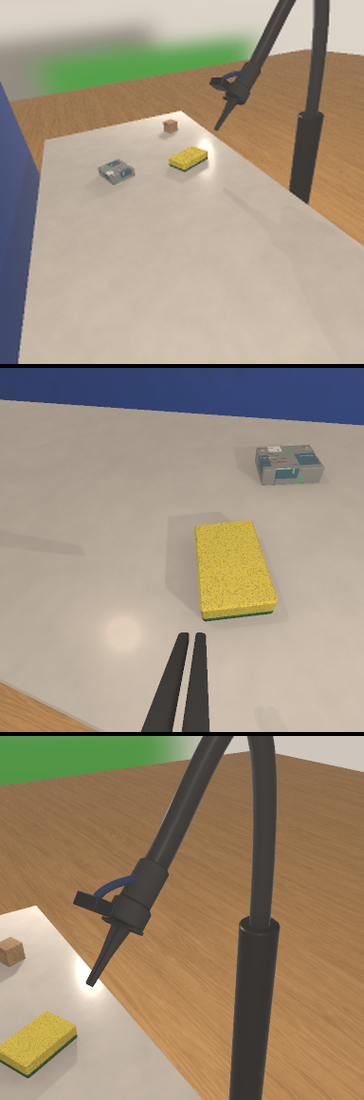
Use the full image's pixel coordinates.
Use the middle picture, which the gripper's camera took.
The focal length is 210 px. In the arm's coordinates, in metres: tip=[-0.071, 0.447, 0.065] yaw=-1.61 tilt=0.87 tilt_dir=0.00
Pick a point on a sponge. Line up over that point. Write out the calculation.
Sponge: at (232, 572)
Spot straight below the gripper: (204, 666)
Offset right in the picture ≈ 0.027 m
Offset up in the picture ≈ 0.075 m
Picture right, in the arm's axes = (cos(yaw), sin(yaw)) = (cos(-1.61), sin(-1.61)) = (-0.039, -0.999)
Picture up, in the arm's axes = (-sin(yaw), cos(yaw)) = (0.999, -0.039)
Move = offset right × picture right + offset up × picture up = 0.027 × (-0.039, -0.999) + 0.075 × (0.999, -0.039) = (0.074, -0.030) m
New position = tip + move = (-0.071, 0.447) + (0.074, -0.030) = (0.003, 0.417) m
Distance to move = √(0.074² + (-0.030)²) = 0.080 m
Lined up before the move (within 0.02 m)? 0.080 ≥ 0.02, so no
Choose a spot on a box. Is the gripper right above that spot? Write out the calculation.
Box: at (288, 465)
Spot straight below the gripper: (204, 666)
Offset right in the picture ≈ 0.120 m
Offset up in the picture ≈ 0.264 m
Picture right, in the arm's axes = (cos(yaw), sin(yaw)) = (cos(-1.61), sin(-1.61)) = (-0.039, -0.999)
Picture up, in the arm's axes = (-sin(yaw), cos(yaw)) = (0.999, -0.039)
Move = offset right × picture right + offset up × picture up = 0.120 × (-0.039, -0.999) + 0.264 × (0.999, -0.039) = (0.259, -0.130) m
New position = tip + move = (-0.071, 0.447) + (0.259, -0.130) = (0.188, 0.317) m
Distance to move = √(0.259² + (-0.130)²) = 0.290 m
Lined up (within 0.02 m)? 0.290 ≥ 0.02, so no
